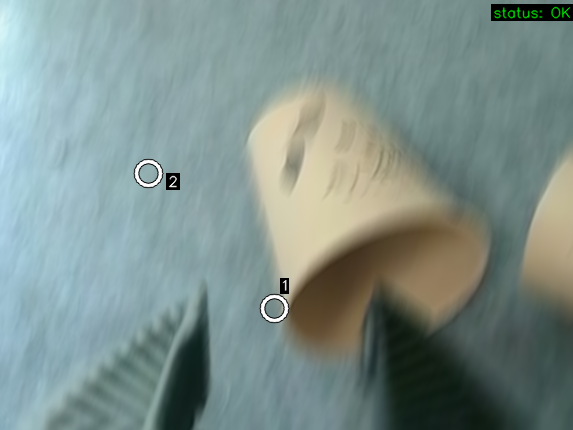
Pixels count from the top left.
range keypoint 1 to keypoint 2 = 10.0 cm
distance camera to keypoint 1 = 27.0 cm
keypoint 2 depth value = 32.1 cm
